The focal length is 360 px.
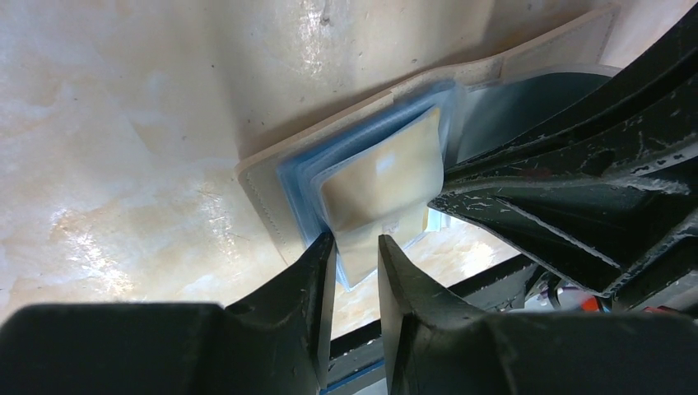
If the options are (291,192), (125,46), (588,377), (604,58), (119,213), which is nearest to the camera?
(588,377)

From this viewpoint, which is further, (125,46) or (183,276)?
(183,276)

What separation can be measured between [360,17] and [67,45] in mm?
70

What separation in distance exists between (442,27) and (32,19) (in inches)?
4.13

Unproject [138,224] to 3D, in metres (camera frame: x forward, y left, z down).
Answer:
(0.115, 0.070, 0.009)

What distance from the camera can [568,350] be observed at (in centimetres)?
3.0

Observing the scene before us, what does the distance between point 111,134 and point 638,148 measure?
0.135 metres

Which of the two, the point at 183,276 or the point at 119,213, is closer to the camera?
the point at 119,213

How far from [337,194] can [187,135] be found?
0.052 meters

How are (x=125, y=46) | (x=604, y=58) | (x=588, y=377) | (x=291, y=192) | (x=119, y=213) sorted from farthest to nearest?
1. (x=604, y=58)
2. (x=291, y=192)
3. (x=119, y=213)
4. (x=125, y=46)
5. (x=588, y=377)

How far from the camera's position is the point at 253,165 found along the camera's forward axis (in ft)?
0.391

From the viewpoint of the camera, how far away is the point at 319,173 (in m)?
0.121

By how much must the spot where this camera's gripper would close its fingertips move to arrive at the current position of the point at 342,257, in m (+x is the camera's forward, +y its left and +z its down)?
(0.008, 0.006, 0.007)

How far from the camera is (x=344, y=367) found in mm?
317

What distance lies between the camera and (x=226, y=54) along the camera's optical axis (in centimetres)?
9.1

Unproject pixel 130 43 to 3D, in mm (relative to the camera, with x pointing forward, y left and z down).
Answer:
(80, 51, -35)

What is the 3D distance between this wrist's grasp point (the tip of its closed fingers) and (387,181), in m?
0.032

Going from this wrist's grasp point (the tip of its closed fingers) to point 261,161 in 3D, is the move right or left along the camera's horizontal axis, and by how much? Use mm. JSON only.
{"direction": "left", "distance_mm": 31}

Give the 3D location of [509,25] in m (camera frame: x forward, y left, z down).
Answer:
(0.128, -0.056, -0.062)

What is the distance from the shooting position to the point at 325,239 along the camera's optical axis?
132mm

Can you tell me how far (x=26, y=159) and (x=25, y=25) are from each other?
33mm

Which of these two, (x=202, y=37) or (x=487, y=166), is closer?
(x=202, y=37)

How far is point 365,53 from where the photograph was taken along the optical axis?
0.358ft

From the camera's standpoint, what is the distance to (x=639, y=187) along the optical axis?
3.71 inches

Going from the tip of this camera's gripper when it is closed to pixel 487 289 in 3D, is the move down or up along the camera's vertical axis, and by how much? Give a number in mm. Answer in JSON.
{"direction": "down", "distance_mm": 71}

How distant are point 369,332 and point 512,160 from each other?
212 mm

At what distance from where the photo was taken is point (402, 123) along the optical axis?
0.415 ft
